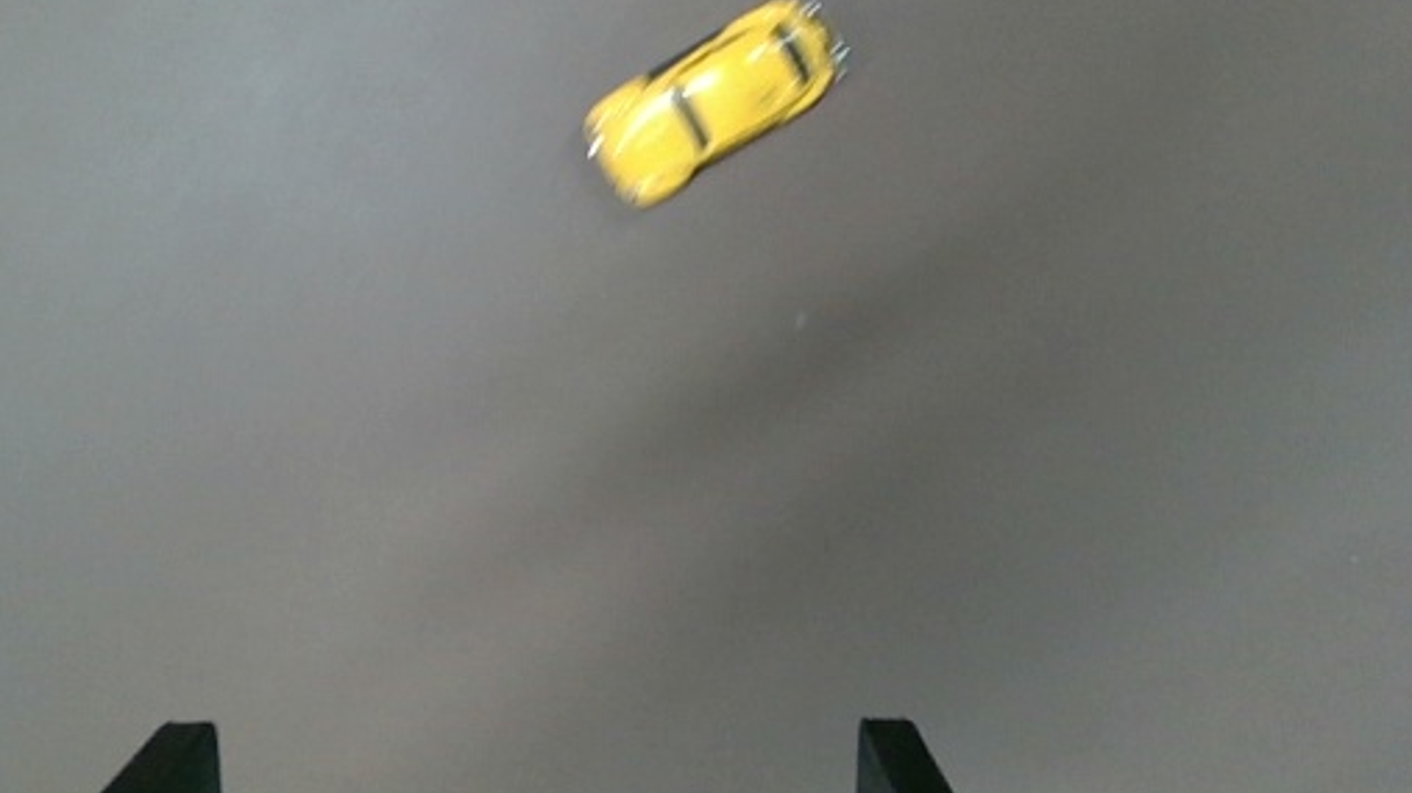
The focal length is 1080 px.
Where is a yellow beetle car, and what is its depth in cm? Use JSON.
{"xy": [772, 62], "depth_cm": 46.0}
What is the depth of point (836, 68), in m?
0.47
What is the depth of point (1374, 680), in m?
0.55
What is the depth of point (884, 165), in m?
0.48
